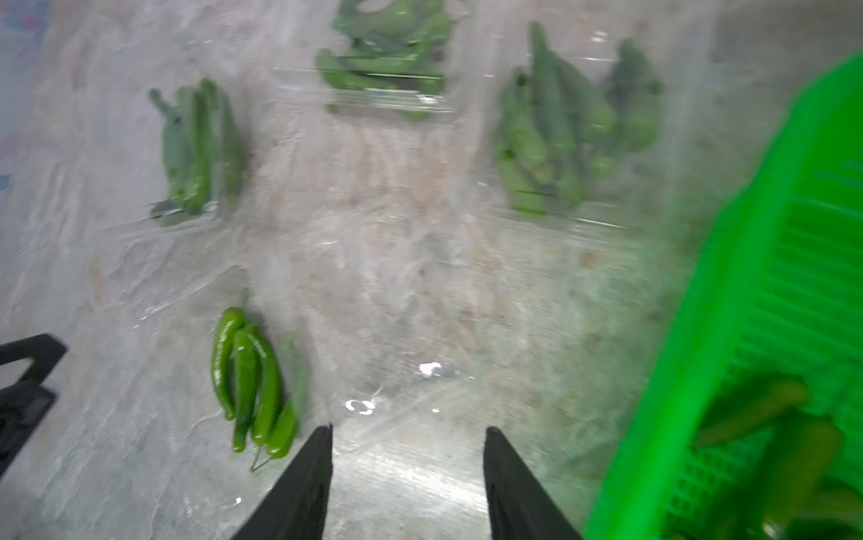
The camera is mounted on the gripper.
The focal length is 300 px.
Q: Relative to the green perforated basket @ <771, 308>, is the camera's pointing error a leftward one?
A: yes
Q: If this picture were projected onto a screen, which side would the green perforated basket @ <771, 308> be on for the audience in front: right or left?
A: right
